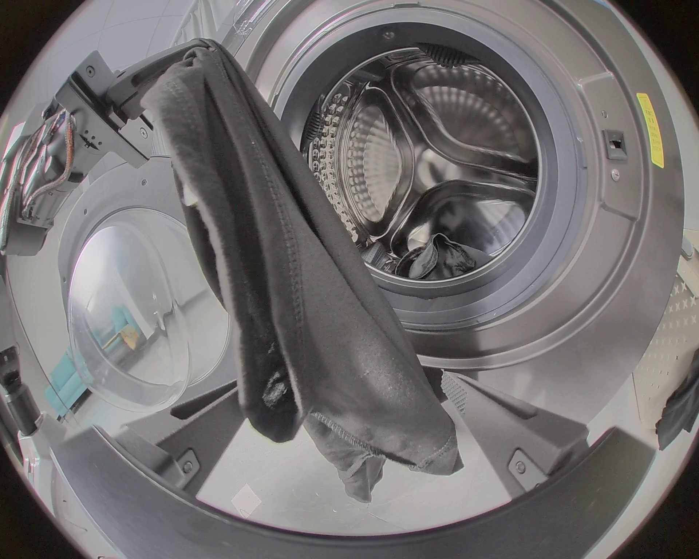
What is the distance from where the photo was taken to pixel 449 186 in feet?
1.138

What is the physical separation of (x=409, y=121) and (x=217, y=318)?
513mm

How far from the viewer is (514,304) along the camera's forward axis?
0.137 meters

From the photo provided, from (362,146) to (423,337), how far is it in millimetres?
458

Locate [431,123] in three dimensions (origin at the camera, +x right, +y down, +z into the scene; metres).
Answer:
(0.164, -0.316, 0.296)

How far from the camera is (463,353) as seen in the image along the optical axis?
0.201 metres

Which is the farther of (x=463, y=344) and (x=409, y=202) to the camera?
(x=409, y=202)

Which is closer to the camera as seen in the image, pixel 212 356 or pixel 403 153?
pixel 212 356

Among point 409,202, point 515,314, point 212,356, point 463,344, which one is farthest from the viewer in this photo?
point 409,202

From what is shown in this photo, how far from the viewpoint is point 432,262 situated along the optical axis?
0.324 m

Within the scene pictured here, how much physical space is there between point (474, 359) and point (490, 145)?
0.387m

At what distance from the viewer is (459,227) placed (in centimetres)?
42.7

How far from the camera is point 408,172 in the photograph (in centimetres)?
37.4

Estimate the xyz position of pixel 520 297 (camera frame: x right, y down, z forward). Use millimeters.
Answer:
(150, 16, 131)

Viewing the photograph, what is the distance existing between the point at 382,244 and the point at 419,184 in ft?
0.599

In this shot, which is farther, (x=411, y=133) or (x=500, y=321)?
(x=411, y=133)

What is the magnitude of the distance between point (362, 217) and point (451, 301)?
38.0 centimetres

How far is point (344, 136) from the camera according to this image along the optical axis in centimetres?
40.9

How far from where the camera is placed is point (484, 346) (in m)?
0.178

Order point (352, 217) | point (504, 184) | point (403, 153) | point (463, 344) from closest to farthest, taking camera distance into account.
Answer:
1. point (463, 344)
2. point (504, 184)
3. point (403, 153)
4. point (352, 217)

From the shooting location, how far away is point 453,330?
0.194m

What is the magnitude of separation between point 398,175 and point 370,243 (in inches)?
7.94

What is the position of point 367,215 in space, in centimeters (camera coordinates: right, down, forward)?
(4.9, -17.8, 51.0)
